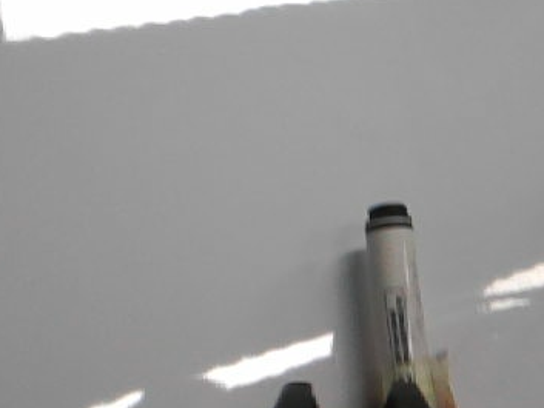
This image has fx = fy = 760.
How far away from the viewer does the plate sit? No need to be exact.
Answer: I don't see a plate.
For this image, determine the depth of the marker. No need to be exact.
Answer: Around 22 cm.
